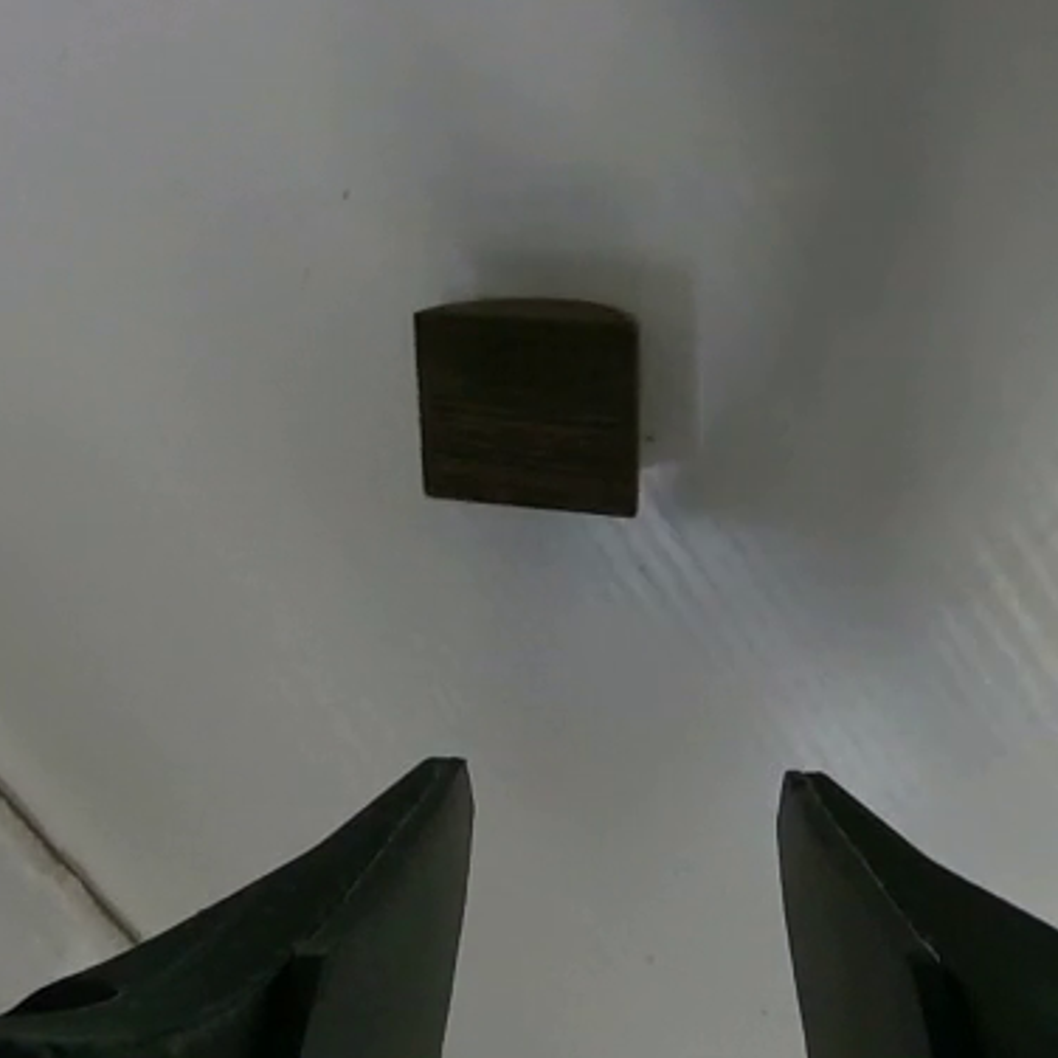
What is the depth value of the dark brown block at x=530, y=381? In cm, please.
16.1 centimeters or so.
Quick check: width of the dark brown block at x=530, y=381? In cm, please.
I'd estimate 3.4 centimeters.
